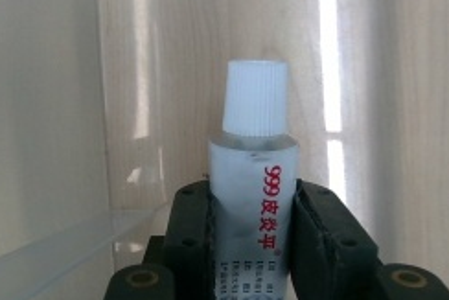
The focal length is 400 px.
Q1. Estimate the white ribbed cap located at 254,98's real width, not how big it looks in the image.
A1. 0.5 inches

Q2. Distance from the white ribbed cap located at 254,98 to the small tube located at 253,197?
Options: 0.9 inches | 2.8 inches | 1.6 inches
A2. 0.9 inches

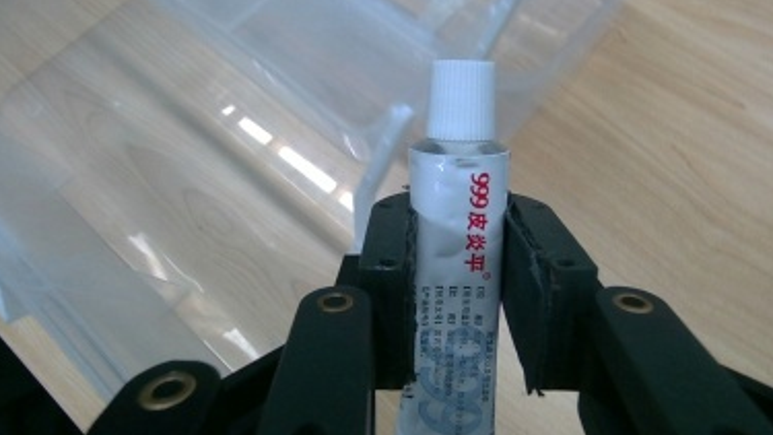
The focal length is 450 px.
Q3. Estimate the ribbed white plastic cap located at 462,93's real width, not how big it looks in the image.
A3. 0.5 inches

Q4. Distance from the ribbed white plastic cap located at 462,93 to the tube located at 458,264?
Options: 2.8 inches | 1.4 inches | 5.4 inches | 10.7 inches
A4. 1.4 inches

